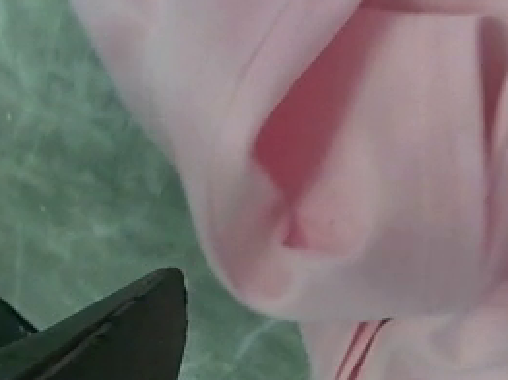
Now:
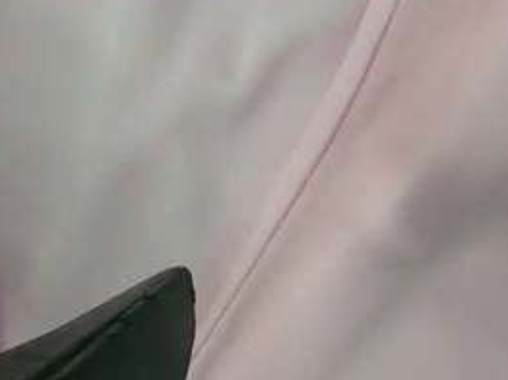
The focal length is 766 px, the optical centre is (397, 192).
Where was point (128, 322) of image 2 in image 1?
on the gripper
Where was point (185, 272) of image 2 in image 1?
on the gripper
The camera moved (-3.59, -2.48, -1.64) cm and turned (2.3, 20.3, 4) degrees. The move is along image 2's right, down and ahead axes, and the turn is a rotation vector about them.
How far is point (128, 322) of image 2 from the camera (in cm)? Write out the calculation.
Same point in image 1: it moves with the camera, so can't triangulate
Depth: about 11.3 cm
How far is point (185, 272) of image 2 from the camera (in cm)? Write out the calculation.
Same point in image 1: it moves with the camera, so can't triangulate
Depth: about 14.3 cm
